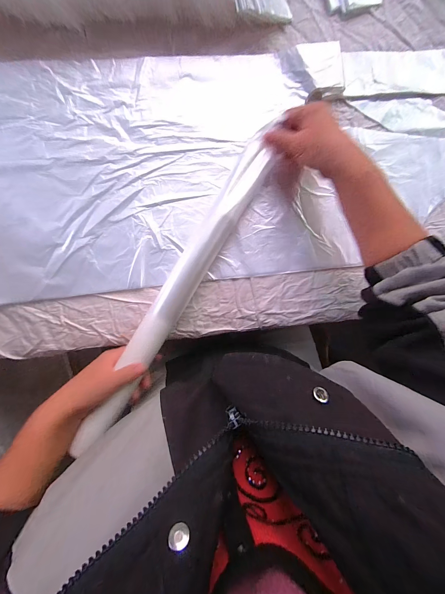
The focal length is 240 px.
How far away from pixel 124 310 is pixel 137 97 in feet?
0.953

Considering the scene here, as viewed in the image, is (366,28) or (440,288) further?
(366,28)

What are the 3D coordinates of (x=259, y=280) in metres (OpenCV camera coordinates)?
(0.054, -0.024, 0.360)

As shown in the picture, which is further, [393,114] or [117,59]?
[393,114]

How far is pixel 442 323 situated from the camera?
0.694 ft

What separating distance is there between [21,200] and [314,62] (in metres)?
0.441

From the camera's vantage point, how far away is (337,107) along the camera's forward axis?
0.361 meters

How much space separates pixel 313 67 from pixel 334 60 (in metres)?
0.032

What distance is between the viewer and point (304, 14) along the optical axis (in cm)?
35.1

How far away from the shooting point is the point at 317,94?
1.145ft

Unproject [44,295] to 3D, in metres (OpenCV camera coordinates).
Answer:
(-0.240, -0.002, 0.331)

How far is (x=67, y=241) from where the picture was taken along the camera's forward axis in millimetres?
332

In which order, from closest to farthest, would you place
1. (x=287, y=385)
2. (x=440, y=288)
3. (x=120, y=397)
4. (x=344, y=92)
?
(x=287, y=385), (x=440, y=288), (x=120, y=397), (x=344, y=92)

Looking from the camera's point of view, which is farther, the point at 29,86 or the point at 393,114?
the point at 393,114

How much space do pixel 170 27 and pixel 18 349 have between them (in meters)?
0.491

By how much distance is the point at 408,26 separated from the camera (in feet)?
1.198

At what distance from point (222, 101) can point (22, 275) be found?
37.0 cm

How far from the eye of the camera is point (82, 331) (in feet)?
1.131

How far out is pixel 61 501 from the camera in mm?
188

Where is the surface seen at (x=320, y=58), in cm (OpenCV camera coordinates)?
(13.5, -33.0, 33.9)

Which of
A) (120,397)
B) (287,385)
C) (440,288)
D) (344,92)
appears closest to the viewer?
(287,385)

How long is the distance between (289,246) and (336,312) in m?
0.125

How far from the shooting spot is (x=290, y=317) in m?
0.368
